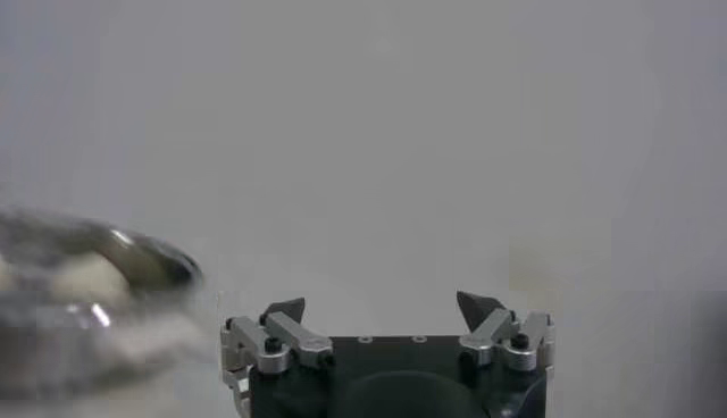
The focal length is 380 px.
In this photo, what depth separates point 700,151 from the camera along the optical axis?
565 mm

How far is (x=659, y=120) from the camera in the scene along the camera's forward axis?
57.7cm

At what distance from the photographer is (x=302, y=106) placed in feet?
2.257

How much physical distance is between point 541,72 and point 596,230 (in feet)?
0.886

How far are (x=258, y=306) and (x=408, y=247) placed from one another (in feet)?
0.932

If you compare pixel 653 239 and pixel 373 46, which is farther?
pixel 373 46

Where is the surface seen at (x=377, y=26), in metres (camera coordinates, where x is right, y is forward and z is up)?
(0.020, 0.672, 0.341)

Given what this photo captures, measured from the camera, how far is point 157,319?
322mm

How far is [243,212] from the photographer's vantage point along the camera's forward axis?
0.678 metres

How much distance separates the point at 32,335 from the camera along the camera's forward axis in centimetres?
26.3

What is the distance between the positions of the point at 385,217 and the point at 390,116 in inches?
7.00

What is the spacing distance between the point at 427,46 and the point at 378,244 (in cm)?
35.7

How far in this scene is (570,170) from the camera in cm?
59.2

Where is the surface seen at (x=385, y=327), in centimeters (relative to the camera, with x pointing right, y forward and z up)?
(3.2, 62.3, -18.6)

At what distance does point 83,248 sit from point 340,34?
53.2 centimetres

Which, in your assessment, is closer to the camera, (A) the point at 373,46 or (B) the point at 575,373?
(B) the point at 575,373

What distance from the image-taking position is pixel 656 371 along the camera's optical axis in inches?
21.98

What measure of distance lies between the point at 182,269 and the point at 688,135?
0.760 metres

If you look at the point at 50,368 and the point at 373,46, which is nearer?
the point at 50,368

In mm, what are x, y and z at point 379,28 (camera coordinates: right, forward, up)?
(24, 671, 337)

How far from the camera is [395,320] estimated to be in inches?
24.46
